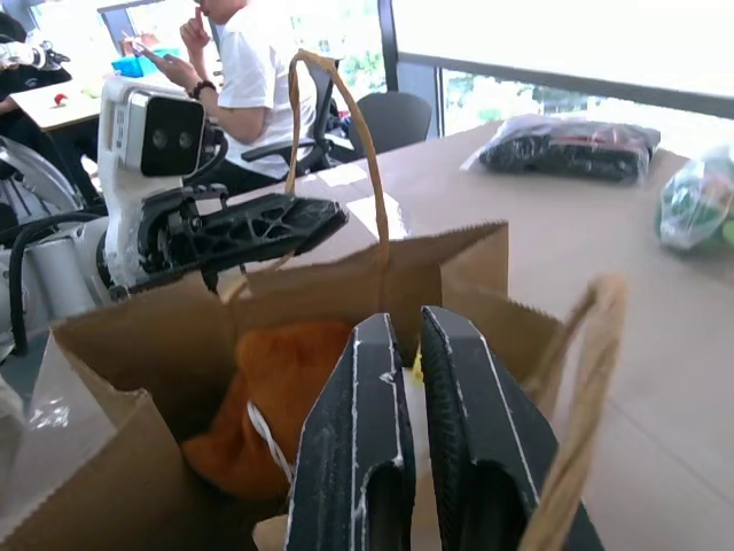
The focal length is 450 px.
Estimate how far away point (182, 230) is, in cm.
23.1
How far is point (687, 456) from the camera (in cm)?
25.6
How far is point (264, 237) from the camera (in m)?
0.239
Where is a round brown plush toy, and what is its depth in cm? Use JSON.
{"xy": [287, 364], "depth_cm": 22.9}
